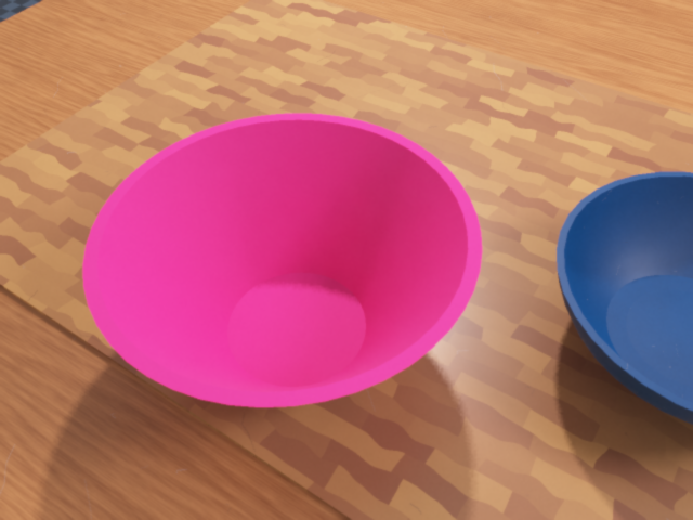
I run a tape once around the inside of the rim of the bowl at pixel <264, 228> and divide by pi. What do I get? approximately 13 centimeters
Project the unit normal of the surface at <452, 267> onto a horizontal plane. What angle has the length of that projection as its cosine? approximately 31 degrees
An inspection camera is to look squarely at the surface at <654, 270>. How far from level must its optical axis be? approximately 55 degrees
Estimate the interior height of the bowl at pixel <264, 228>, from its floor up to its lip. approximately 6 centimeters
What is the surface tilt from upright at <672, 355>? approximately 90 degrees
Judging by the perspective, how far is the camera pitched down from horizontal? approximately 49 degrees
